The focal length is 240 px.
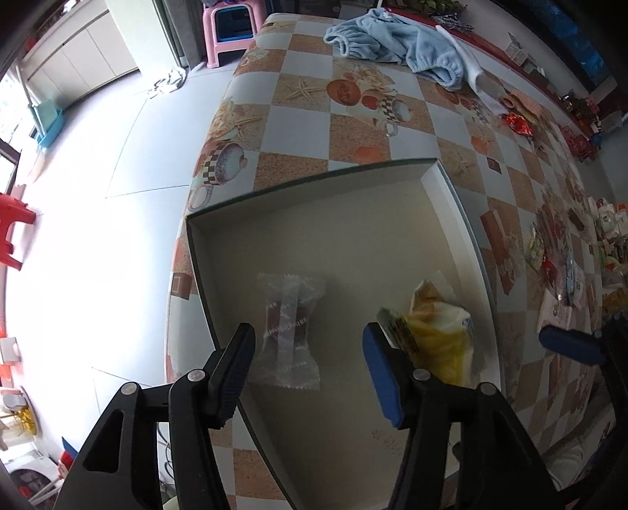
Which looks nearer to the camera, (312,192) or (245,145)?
(312,192)

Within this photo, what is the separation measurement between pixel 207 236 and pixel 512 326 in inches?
12.39

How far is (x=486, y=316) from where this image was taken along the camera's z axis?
15.8 cm

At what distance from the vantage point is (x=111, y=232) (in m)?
0.763

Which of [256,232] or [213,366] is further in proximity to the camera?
[256,232]

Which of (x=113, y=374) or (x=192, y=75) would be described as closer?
(x=113, y=374)

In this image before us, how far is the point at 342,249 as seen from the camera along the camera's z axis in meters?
0.179

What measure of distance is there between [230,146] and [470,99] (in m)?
0.367

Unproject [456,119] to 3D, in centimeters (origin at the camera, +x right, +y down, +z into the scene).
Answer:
(19.6, -19.7, 23.0)

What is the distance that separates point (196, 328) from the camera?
16.8 cm

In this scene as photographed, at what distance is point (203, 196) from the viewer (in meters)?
0.185

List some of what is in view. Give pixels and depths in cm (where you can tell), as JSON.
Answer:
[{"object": "checked tablecloth", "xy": [354, 129], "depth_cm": 21.2}, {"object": "clear-wrapped brown bar", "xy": [288, 334]}]

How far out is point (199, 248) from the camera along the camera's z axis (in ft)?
0.510

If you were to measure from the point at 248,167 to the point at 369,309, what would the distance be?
155mm

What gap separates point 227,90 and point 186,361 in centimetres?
28.6

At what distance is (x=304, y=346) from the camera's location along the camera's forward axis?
16.4 centimetres

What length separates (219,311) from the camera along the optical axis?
0.155 meters

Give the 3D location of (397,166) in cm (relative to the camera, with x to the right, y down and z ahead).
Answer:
(7.3, -8.2, 17.5)
